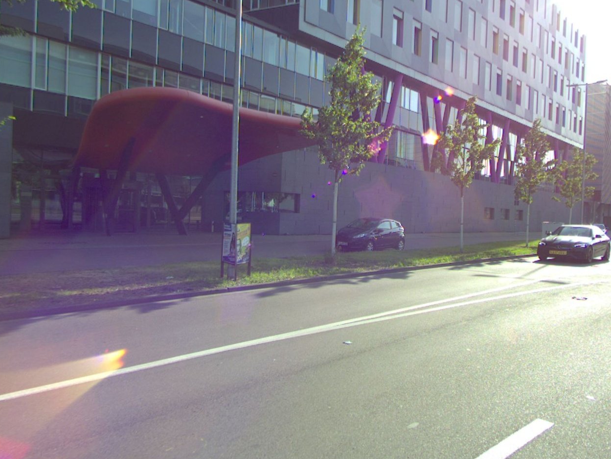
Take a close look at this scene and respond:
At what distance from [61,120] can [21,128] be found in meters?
1.60

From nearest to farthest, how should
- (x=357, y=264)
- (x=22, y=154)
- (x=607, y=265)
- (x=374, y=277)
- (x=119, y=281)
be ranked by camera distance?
(x=119, y=281) → (x=374, y=277) → (x=357, y=264) → (x=607, y=265) → (x=22, y=154)

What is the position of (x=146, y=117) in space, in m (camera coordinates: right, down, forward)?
(-6.08, -4.08, 18.03)

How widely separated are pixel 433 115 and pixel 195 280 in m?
36.1

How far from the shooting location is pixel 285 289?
974 cm

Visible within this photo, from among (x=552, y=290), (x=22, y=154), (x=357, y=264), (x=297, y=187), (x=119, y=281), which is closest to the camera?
(x=119, y=281)

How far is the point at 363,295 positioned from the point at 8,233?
55.2 feet

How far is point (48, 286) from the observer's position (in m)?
8.39

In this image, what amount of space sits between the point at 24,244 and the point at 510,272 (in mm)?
14932

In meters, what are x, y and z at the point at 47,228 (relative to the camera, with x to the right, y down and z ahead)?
(-12.03, -0.05, 21.93)

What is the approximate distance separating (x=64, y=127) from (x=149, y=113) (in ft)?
17.5

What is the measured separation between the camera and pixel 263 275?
1107cm

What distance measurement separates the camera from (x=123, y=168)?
20.3 meters

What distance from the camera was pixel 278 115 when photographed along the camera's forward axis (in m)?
20.2

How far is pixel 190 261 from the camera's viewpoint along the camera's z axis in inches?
505

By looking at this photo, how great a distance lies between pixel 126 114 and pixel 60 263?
7286 millimetres

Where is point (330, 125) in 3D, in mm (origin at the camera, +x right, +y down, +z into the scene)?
(701, -2825, 13734)

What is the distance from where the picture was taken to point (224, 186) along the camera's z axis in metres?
28.1

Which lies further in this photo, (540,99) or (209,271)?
(540,99)

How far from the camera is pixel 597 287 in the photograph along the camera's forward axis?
11207 mm

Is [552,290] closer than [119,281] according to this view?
No

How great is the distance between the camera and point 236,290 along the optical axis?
944 cm

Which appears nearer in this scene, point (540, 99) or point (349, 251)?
point (349, 251)
